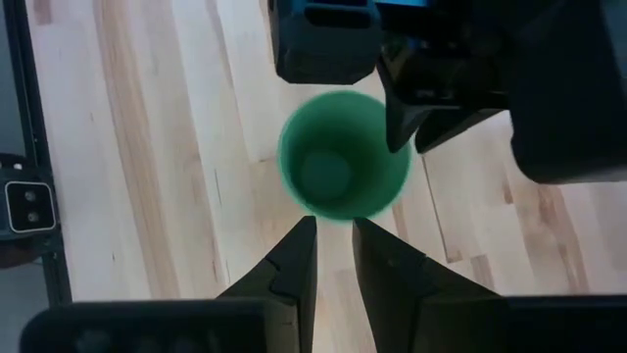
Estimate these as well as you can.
[request] Tell me how far it is between point (231, 277) and the cup at (343, 157).
[reply] 6.5 inches or so.
[request] Tell me by how much point (293, 101) is farther from the camera than point (535, 104).
[reply] Point (293, 101) is farther by 9.0 inches.
[request] The cup at (343, 157): more than 6 inches from the lens or not? Write 1 for yes and 0 for no.
[reply] 1
[request] Depth reading at point (330, 166)?
[reply] I'd say 13.0 inches.
[request] Find the depth of point (187, 75).
[reply] 12.9 inches from the camera.
[request] Tell me the distance between the camera and point (67, 178).
[reply] I'd estimate 12.3 inches.
[request] What distance is point (231, 277) from the camera at?
[reply] Roughly 12.4 inches.
